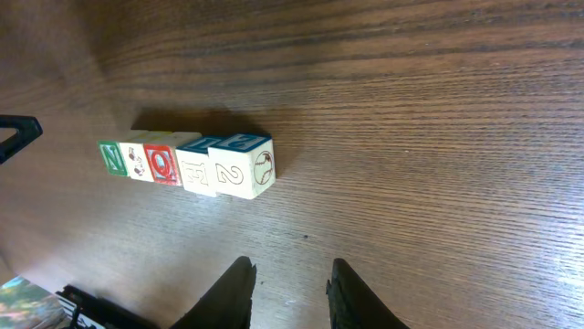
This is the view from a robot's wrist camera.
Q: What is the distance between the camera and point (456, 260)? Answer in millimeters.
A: 161 millimeters
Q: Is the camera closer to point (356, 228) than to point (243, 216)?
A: yep
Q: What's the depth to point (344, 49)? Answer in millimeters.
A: 148 millimeters
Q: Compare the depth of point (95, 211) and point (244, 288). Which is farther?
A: point (95, 211)
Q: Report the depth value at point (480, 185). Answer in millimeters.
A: 141 millimeters
